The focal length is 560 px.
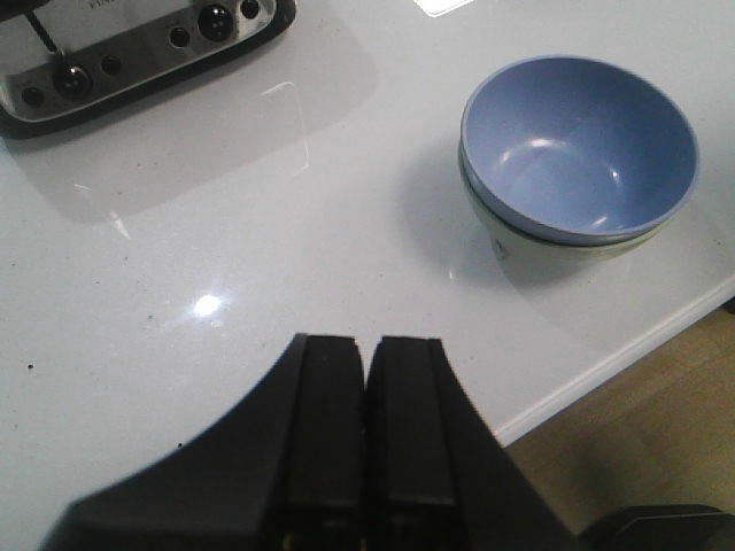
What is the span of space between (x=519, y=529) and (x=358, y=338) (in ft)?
0.94

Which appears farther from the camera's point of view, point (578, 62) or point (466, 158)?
point (578, 62)

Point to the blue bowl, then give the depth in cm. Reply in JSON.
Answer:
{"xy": [581, 148], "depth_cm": 38.0}

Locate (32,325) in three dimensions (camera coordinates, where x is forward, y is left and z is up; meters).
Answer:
(0.373, 0.220, -0.050)

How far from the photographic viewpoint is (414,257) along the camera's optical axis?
0.37 metres

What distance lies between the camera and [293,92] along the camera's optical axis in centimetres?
46.1

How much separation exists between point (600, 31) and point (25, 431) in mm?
504

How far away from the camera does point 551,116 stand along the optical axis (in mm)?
381

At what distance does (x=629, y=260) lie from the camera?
0.36 meters

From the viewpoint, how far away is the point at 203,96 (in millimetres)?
467

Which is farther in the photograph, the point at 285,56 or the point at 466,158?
the point at 285,56

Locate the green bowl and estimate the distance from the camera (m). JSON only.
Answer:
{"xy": [540, 247], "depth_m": 0.311}

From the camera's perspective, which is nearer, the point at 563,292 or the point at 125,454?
the point at 125,454

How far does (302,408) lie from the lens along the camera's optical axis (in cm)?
8.8

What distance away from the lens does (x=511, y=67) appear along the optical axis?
1.168 ft

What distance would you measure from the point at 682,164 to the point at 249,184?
0.28 metres

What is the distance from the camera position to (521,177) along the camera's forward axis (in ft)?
1.24

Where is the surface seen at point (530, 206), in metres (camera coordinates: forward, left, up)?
(0.364, -0.104, 0.028)

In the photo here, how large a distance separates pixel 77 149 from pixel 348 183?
0.22m
